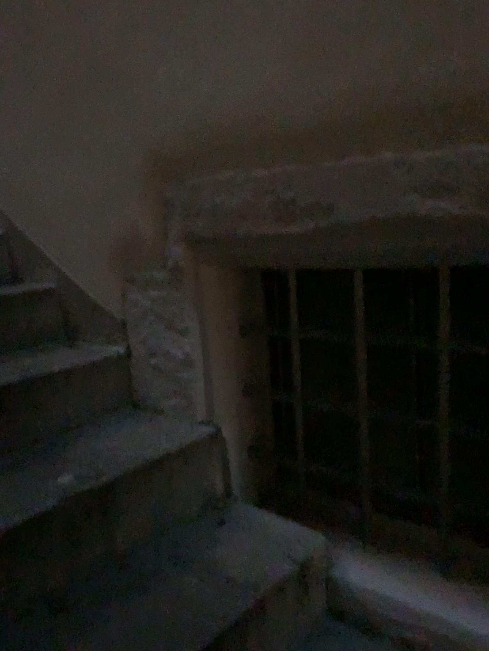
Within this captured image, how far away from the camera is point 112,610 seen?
0.98 m

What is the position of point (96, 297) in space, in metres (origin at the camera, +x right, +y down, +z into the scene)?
(-0.43, -0.06, 1.60)

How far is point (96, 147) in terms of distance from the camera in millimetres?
1478

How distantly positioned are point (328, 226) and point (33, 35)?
3.90 feet

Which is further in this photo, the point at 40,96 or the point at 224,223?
the point at 40,96

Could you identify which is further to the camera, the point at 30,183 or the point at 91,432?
the point at 30,183

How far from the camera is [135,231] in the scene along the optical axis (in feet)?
4.69

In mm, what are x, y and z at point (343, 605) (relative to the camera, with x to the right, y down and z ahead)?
(214, 613, 1167)

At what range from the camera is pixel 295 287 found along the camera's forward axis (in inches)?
49.7

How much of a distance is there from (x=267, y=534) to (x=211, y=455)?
270 mm

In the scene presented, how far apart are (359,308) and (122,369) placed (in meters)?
0.73

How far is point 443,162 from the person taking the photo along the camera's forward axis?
87 cm

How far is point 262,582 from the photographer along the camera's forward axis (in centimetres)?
107

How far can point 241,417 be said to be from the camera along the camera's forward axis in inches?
55.9

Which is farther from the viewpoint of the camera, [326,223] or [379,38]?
[326,223]

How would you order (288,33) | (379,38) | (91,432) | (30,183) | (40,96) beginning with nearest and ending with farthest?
(379,38), (288,33), (91,432), (40,96), (30,183)

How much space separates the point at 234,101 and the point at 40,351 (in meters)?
0.84

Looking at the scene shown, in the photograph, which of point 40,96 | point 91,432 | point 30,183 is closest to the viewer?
point 91,432

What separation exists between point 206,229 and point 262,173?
21cm

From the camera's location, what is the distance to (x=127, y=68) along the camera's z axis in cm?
134

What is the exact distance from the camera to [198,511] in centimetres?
131

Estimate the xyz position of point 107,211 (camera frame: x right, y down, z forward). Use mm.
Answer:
(-373, -293, 1494)

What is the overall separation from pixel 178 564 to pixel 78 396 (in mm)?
540
